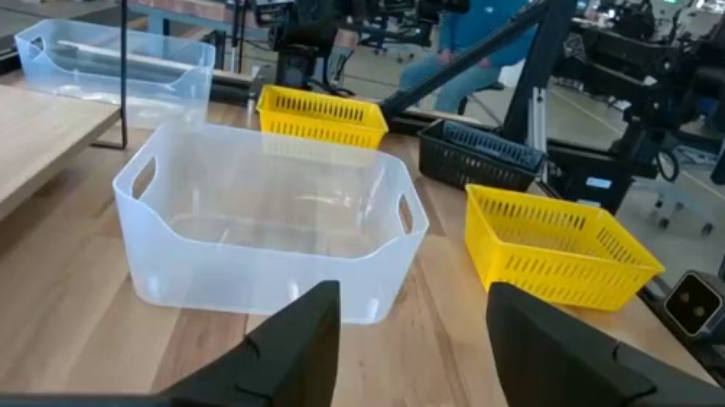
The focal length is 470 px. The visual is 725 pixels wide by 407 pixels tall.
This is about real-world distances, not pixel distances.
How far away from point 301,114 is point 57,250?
1.197 feet

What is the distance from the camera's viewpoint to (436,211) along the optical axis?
52.4 centimetres

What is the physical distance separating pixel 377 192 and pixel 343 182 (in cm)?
3.9

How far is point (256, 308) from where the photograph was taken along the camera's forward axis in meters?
0.320

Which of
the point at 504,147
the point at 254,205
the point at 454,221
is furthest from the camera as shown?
the point at 504,147

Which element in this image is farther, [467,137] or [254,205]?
[467,137]

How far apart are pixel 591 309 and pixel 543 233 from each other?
0.097 metres

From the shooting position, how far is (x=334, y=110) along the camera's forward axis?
64.2 cm

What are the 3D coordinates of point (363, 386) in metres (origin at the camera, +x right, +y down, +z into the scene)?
(0.001, 0.113, 0.285)

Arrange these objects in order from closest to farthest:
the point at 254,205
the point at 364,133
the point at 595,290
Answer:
1. the point at 595,290
2. the point at 254,205
3. the point at 364,133

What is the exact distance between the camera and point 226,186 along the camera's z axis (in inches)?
17.42

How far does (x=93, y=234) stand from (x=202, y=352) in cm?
15.2

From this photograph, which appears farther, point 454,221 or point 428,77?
point 428,77

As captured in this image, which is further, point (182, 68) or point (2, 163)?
point (182, 68)

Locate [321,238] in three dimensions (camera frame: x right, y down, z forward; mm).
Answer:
(-37, 32, 426)

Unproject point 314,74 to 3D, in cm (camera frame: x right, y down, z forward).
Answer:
(-7.2, -19.3, 71.4)

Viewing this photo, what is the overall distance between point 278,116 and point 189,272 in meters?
0.284

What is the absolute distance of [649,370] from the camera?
6.4 cm

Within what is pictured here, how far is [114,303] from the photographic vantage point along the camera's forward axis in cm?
30.6

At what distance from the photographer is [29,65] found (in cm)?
51.7

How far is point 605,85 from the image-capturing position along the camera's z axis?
2.529 ft

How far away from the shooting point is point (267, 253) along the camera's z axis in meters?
0.291

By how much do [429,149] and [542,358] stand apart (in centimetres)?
52.7
